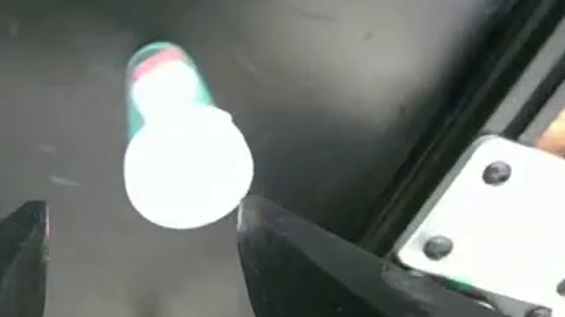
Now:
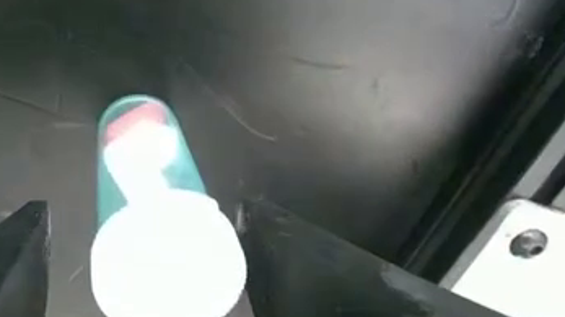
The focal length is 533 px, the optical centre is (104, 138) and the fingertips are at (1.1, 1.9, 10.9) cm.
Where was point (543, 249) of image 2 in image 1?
[507, 178]
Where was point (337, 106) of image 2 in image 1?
[334, 55]
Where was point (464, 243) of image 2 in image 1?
[441, 175]
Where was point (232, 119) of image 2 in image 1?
[241, 64]
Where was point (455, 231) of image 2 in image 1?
[435, 166]
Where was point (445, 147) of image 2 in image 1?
[428, 92]
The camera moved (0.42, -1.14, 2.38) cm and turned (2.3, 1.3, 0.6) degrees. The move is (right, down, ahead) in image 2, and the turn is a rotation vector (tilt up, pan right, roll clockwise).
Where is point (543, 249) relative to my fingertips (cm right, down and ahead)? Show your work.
Match in image 1: (507, 178)
Lens distortion: small
With the camera's turn undone = (507, 178) rotated by (-2.3, -1.3, -0.6) degrees = (490, 195)
Parallax in y = 195 - 249 = -54 px
Pixels from centre = 195 - 138 = 57 px
Depth = (focal length * move down - pixels from centre * move ahead) / parallax = (533 * (-1.14) - 57 * 2.38) / (-54) = (-607.62 - 135.66) / (-54) = -743.28 / (-54) = 13.8 cm
Right of the camera = (x - centre x) * depth / focal length = (543 - 104) * 13.8 / 533 = 11.4 cm
Down from the camera = (y - centre y) * depth / focal length = (249 - 138) * 13.8 / 533 = 2.9 cm
From the fingertips = (right, down, depth) - fingertips = (11.4, 2.9, 13.8) - (1.1, 1.9, 10.9) = (10.3, 1.0, 2.9) cm
If I closed now, would that point be between the fingertips? no
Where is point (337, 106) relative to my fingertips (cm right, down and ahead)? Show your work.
Match in image 1: (334, 55)
Lens distortion: small
With the camera's turn undone = (334, 55) rotated by (-2.3, -1.3, -0.6) degrees = (318, 75)
Parallax in y = 75 - 106 = -31 px
Pixels from centre = 75 - 138 = -63 px
Depth = (focal length * move down - pixels from centre * move ahead) / parallax = (533 * (-1.14) - (-63) * 2.38) / (-31) = (-607.62 - (-149.94)) / (-31) = -457.68 / (-31) = 14.8 cm
Right of the camera = (x - centre x) * depth / focal length = (337 - 104) * 14.8 / 533 = 6.5 cm
Down from the camera = (y - centre y) * depth / focal length = (106 - 138) * 14.8 / 533 = -0.9 cm
From the fingertips = (right, down, depth) - fingertips = (6.5, -0.9, 14.8) - (1.1, 1.9, 10.9) = (5.4, -2.8, 3.9) cm
If I closed now, would that point be between the fingertips? no
